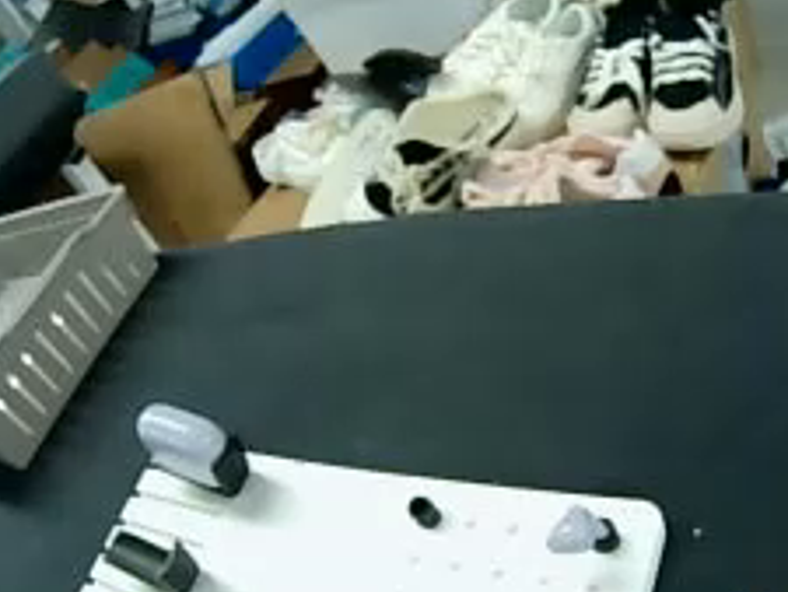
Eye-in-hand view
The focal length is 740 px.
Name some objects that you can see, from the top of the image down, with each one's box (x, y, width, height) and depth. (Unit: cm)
white sneaker: [504, 4, 95, 143]; 92.3 cm
cardboard box: [77, 77, 175, 168]; 163.0 cm
white sneaker: [343, 91, 172, 130]; 82.9 cm
cardboard box: [228, 186, 80, 56]; 109.7 cm

